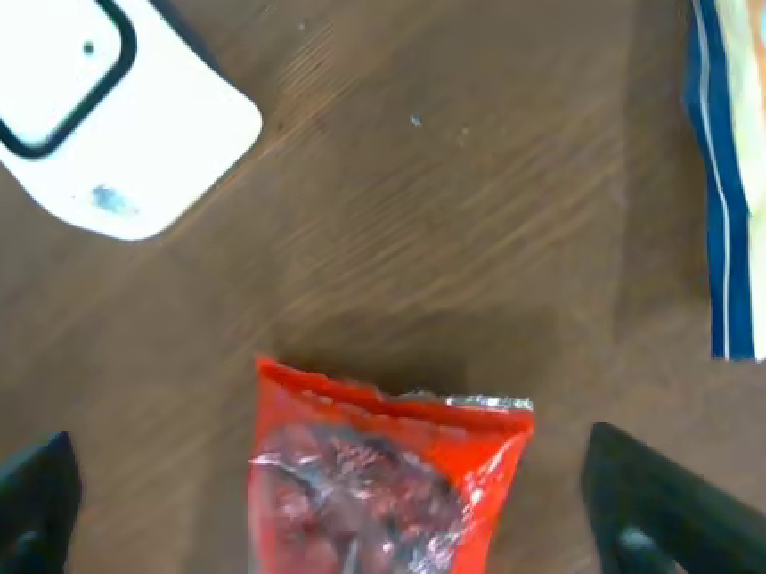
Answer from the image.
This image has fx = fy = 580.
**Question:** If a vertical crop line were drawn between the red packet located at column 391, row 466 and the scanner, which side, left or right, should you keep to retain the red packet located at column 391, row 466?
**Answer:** right

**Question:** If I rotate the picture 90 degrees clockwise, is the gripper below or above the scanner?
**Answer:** below

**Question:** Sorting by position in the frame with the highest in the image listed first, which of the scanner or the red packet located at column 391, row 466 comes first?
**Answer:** the scanner

